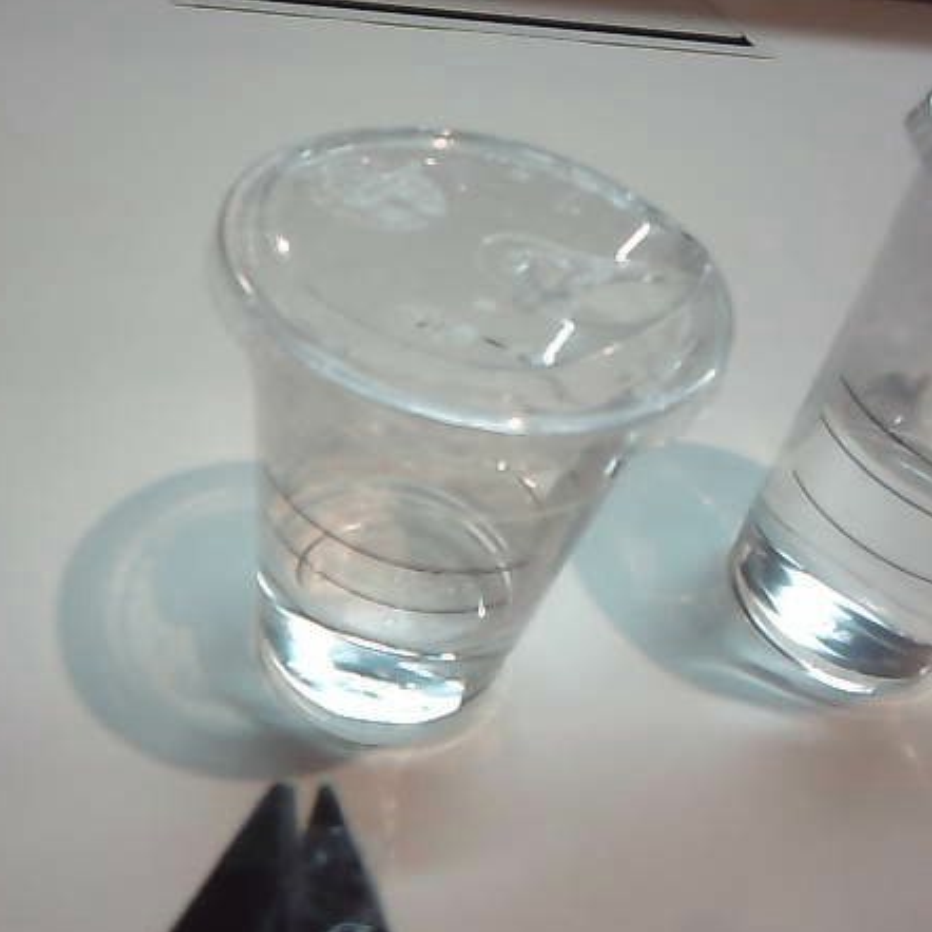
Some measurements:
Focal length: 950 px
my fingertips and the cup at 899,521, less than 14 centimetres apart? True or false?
False
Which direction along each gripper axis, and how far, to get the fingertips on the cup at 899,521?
Right 12.9 centimetres; down 5.0 centimetres; forward 12.9 centimetres
